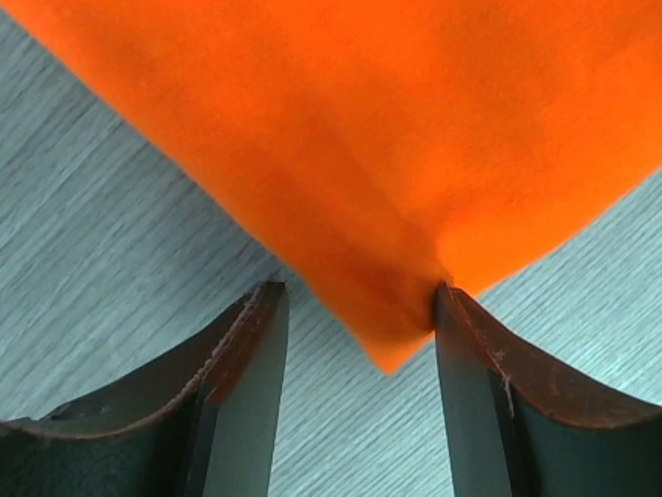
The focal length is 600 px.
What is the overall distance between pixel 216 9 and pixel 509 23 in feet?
0.20

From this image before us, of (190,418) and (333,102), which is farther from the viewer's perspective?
(333,102)

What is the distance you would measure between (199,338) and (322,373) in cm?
6.5

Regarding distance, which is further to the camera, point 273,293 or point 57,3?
point 273,293

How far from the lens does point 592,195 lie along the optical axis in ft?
0.48

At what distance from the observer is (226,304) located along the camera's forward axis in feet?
0.51

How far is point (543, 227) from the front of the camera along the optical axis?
14.8 cm

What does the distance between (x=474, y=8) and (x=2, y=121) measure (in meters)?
0.10

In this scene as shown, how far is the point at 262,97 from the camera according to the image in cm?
12.9

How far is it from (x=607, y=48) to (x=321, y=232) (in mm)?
77

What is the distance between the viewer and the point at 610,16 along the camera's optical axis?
12.6 centimetres

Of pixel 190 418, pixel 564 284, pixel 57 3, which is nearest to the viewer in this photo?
pixel 190 418

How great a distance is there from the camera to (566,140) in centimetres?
13.6

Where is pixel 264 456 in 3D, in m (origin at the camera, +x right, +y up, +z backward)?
(-0.013, -0.042, -0.124)

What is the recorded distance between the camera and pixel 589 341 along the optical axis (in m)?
0.17

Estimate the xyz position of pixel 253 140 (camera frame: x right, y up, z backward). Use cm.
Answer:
(-1.7, 2.4, -13.2)

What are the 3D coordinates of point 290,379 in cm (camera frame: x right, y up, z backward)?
(-1.1, -3.5, -16.5)

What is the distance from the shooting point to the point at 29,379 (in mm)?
157

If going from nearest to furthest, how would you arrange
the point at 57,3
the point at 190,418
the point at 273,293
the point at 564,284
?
1. the point at 190,418
2. the point at 57,3
3. the point at 273,293
4. the point at 564,284

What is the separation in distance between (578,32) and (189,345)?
0.339ft

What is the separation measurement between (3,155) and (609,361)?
168mm

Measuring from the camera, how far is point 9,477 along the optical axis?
0.04 meters

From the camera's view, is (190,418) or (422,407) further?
(422,407)
